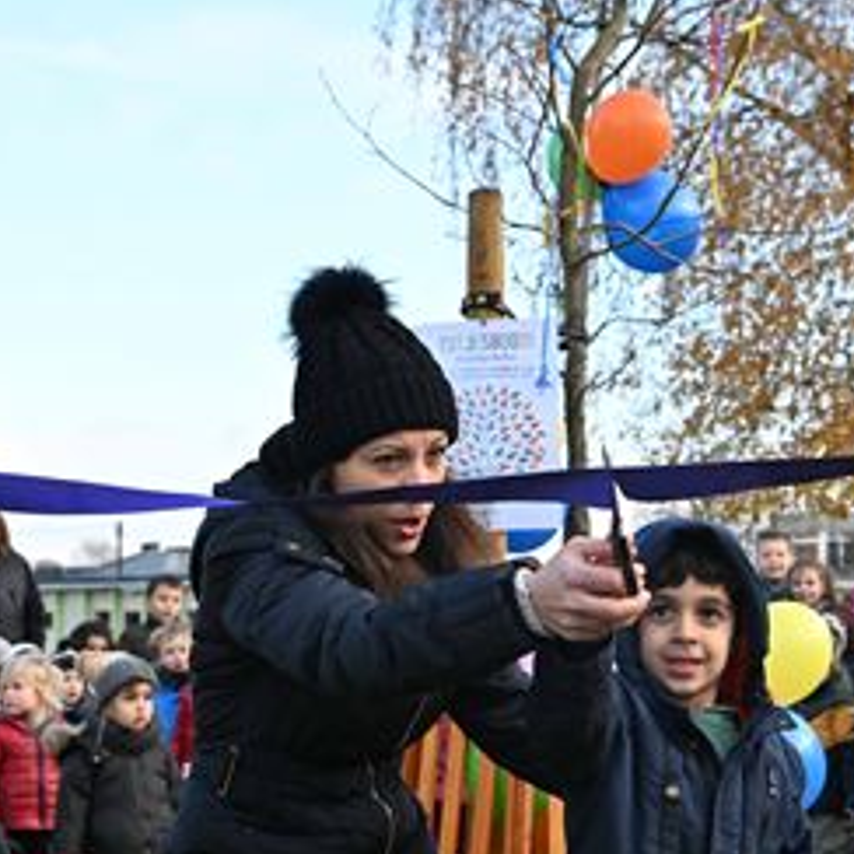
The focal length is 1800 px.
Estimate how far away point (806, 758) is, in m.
6.87
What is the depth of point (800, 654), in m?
6.75
